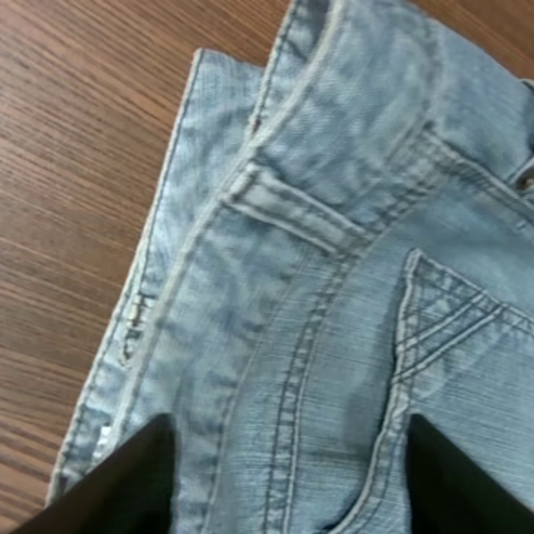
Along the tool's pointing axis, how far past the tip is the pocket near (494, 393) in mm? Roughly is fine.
108 millimeters.
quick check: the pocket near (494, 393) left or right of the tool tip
Right.
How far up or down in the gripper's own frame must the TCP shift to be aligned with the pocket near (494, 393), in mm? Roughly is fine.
82 millimeters down.
